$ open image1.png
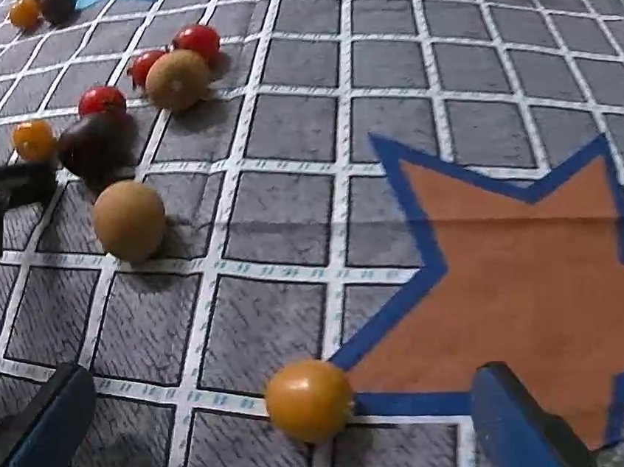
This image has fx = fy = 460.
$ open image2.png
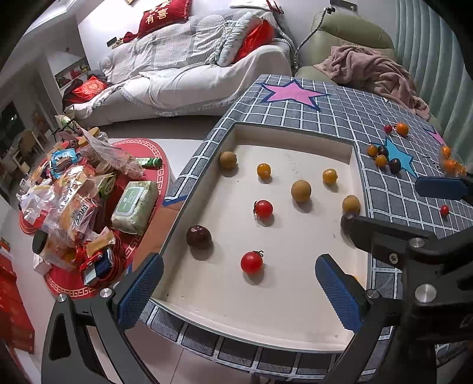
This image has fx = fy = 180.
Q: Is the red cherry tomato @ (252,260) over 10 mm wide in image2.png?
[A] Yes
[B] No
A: [A]
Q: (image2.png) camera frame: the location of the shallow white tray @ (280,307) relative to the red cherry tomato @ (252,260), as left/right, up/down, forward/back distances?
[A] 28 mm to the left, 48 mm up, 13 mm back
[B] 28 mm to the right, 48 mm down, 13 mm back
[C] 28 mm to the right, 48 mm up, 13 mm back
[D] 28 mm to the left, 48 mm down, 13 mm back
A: [B]
